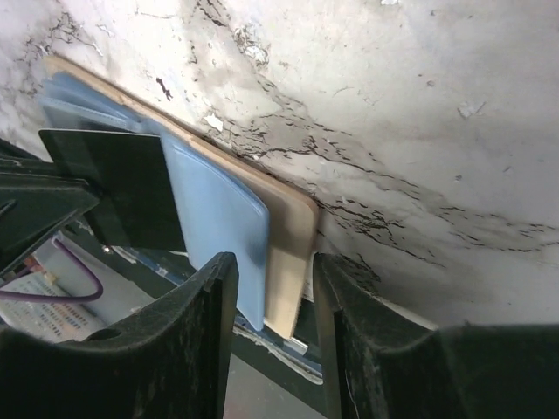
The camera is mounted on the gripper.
the point at (138, 33) depth from viewpoint: 13.6 cm
the point at (187, 235) distance to camera: 19.1 cm
estimated depth of the point at (355, 271): 13.9 cm
depth difference (the point at (72, 250) farther than the point at (254, 99)): 33.9 cm
camera-to-point at (37, 195) distance: 17.6 cm
distance between the point at (138, 33) and the point at (187, 235): 9.3 cm
the point at (341, 312) z-depth: 8.4 cm
range the point at (341, 312) to the point at (355, 271): 5.7 cm
